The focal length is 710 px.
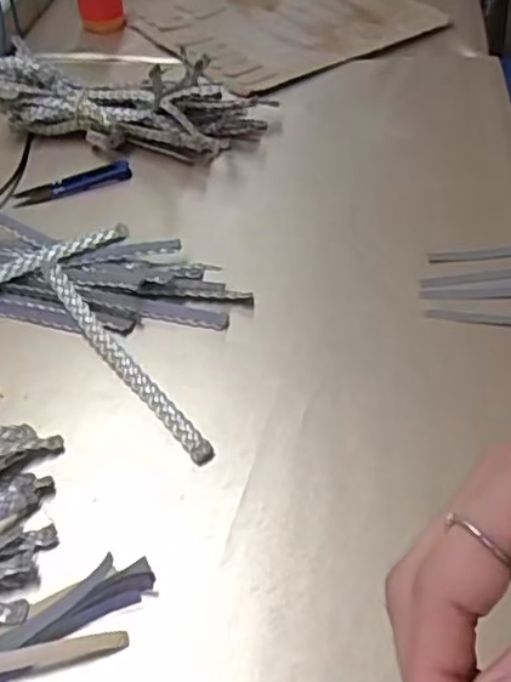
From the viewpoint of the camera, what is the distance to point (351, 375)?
1.483 feet

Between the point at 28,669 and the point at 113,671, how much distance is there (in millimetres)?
39

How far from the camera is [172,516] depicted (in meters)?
0.40

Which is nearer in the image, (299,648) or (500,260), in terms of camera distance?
(299,648)

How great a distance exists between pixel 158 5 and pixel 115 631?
28.33 inches

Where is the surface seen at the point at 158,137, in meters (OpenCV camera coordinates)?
(-0.084, -0.177, 0.612)

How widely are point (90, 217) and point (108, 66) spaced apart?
26.7 cm

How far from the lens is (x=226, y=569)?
37.4 cm

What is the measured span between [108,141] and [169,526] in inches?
14.76

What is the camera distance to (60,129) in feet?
2.13

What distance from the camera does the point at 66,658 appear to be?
34.4 centimetres

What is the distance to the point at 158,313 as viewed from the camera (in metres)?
0.49

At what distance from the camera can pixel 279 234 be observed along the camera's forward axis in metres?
0.55

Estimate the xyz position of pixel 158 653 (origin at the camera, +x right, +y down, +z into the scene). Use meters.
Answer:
(-0.047, 0.151, 0.350)

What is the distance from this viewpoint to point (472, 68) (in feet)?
2.31

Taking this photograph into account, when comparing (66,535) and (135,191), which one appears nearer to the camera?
(66,535)

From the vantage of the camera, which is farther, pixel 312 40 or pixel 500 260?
pixel 312 40

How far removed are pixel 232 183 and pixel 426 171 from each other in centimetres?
16.6

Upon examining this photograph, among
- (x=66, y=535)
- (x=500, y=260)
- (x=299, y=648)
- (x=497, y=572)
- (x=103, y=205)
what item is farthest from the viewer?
(x=103, y=205)

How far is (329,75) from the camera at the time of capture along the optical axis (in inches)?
27.88

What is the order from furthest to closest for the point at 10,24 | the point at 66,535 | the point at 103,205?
the point at 10,24 → the point at 103,205 → the point at 66,535

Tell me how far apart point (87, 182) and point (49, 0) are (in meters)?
0.42

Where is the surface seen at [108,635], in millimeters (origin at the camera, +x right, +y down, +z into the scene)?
(-72, 143, 351)
